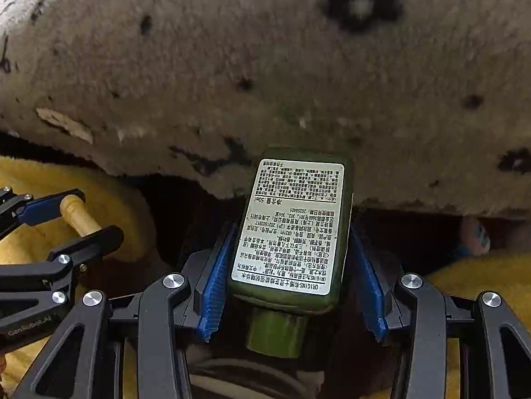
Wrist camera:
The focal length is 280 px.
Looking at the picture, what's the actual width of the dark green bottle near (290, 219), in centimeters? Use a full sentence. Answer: From the image, the width of the dark green bottle near (290, 219) is estimated at 3.8 cm.
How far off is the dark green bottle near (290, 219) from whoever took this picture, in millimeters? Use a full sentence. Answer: The depth of the dark green bottle near (290, 219) is 102 mm.
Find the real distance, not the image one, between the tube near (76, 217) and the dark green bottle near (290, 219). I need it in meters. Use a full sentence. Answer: The 3D distance between the tube near (76, 217) and the dark green bottle near (290, 219) comes to 0.154 m.
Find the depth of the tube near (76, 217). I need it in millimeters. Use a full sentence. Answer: Seen from the camera, the tube near (76, 217) lies at a depth of 149 mm.
